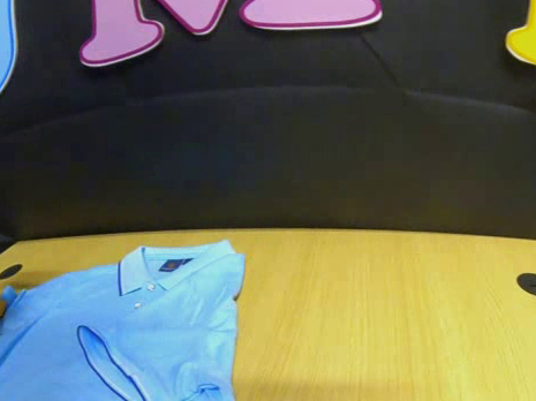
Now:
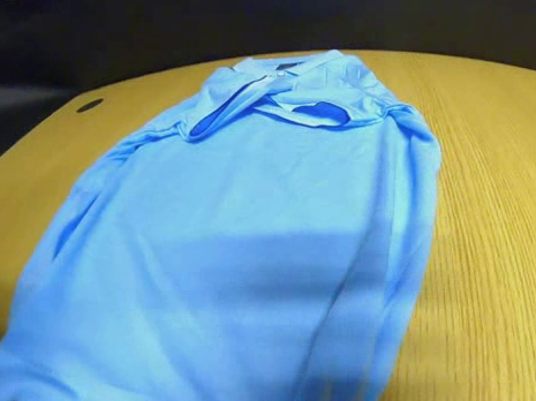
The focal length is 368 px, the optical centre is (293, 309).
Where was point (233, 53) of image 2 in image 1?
[140, 225]
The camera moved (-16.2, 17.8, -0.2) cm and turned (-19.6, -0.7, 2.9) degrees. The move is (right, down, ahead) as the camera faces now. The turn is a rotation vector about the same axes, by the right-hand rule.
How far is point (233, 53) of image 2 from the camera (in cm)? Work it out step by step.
In image 1: (140, 225)
Lens distortion: too large to triangulate
Depth ≈ 50.2 cm
